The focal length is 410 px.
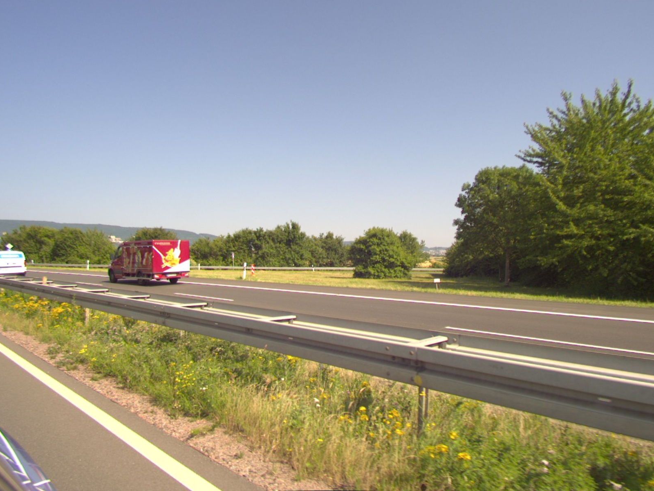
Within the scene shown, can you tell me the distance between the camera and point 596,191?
67.5 ft

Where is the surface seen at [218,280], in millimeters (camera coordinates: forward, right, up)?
(25717, -6803, -2136)

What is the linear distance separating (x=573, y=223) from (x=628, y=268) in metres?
7.84

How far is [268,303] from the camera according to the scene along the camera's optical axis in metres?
13.8

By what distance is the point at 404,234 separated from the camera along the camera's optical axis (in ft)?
262

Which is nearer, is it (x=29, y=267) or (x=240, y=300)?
(x=240, y=300)

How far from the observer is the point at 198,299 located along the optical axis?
1534 centimetres

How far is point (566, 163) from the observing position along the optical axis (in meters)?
20.1

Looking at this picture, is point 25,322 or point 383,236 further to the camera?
point 383,236

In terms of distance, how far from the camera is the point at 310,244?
243 feet

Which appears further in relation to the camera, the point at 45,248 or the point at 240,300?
the point at 45,248

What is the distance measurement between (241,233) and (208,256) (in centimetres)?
5392

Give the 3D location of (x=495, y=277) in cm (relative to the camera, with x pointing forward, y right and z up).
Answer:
(4983, 2068, -385)

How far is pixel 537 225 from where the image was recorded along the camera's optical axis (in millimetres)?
22325

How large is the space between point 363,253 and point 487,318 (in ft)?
120

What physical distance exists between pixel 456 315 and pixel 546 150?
14360 mm

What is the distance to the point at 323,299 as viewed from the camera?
14.8 meters

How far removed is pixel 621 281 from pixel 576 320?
15.8 m

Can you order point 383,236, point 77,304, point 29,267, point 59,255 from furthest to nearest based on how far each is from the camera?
point 59,255 → point 383,236 → point 29,267 → point 77,304

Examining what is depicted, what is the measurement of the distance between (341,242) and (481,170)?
47.9 m

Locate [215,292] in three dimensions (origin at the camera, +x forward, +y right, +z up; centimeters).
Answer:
(1758, -480, -197)

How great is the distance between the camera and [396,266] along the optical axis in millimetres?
46158

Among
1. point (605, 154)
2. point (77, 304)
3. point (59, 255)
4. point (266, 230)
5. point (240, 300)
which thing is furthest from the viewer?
point (59, 255)
